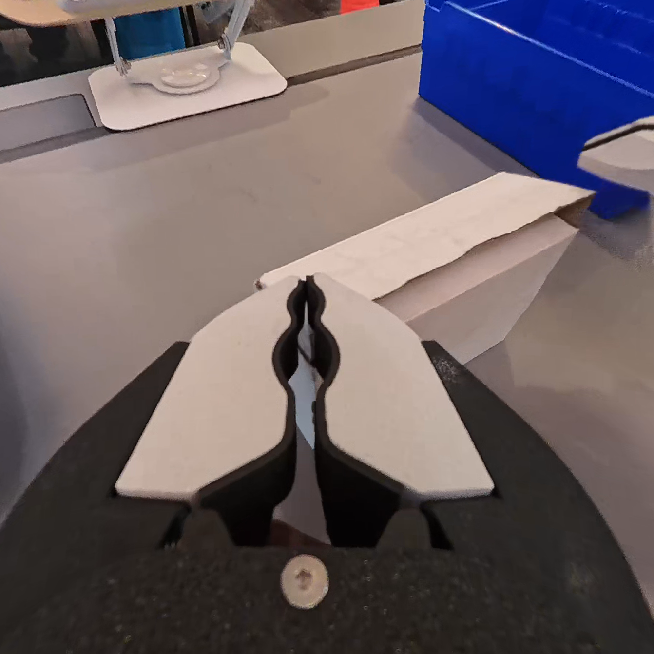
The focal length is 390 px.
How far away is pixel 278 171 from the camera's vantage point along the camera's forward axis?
38.5 cm

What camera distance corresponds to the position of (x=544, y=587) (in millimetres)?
55

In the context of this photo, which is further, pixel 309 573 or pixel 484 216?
pixel 484 216

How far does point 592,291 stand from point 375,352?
291mm

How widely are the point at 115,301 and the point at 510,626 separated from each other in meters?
0.311

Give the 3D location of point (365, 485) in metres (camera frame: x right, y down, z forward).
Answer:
(0.006, 0.027, 0.068)

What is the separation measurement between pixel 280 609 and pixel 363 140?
44.1 cm

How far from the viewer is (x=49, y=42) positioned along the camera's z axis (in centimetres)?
166.5

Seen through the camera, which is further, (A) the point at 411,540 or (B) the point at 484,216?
(B) the point at 484,216

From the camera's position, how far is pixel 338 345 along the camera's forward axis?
95mm

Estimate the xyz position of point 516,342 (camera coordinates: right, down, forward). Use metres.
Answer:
(0.131, 0.009, 0.282)

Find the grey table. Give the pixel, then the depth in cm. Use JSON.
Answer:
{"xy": [197, 205], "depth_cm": 35.5}

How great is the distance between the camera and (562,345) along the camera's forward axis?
0.923 feet

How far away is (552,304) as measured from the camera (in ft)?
0.989

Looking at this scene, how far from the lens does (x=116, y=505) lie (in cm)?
6.1

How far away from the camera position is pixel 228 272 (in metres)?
0.312

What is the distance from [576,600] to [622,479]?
229 millimetres

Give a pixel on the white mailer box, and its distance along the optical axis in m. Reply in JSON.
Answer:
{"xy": [440, 245], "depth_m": 0.172}
